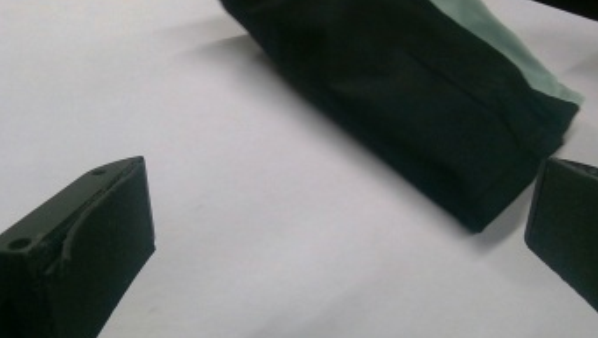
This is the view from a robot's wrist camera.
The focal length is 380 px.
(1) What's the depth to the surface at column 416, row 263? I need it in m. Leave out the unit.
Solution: 0.172
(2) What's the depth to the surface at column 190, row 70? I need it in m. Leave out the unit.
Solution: 0.270
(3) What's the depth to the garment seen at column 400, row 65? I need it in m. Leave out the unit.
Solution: 0.242
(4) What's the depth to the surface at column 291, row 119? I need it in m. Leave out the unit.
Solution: 0.241
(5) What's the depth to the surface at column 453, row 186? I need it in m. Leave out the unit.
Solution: 0.193
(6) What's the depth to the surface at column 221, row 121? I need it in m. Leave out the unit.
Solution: 0.230
